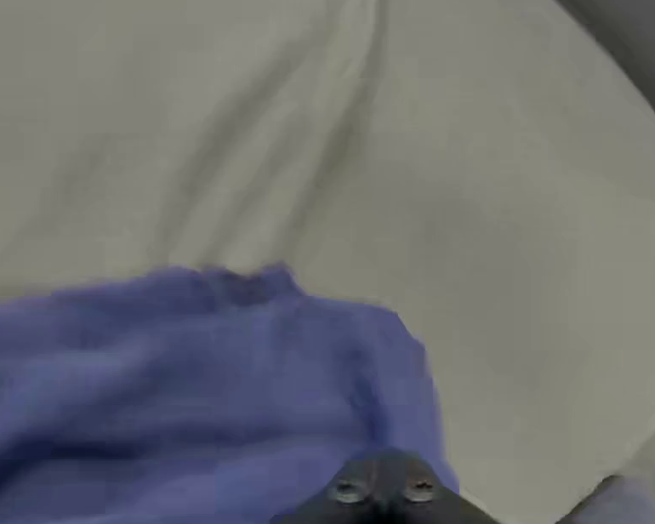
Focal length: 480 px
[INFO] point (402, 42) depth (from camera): 0.399 m
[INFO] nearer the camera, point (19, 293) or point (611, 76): point (19, 293)
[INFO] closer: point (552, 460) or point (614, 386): point (552, 460)
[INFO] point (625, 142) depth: 0.528 m
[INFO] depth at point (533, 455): 0.251 m
